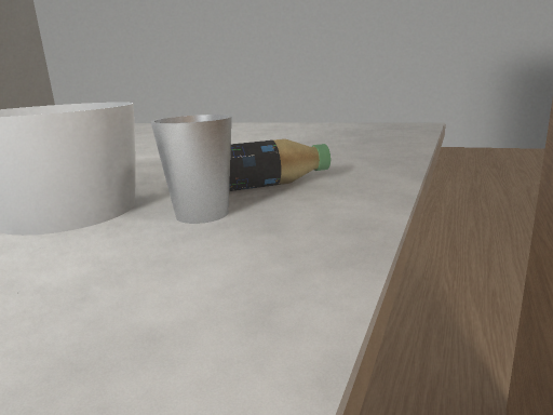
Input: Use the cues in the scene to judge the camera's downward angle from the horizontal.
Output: Around 18 deg.
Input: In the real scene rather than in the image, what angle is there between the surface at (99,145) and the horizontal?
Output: Around 83 deg.
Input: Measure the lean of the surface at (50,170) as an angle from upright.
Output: Around 8 deg.
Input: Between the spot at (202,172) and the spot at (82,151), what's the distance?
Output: Around 9.9 centimeters.
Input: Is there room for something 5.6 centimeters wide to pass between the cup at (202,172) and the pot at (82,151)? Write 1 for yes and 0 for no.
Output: 0
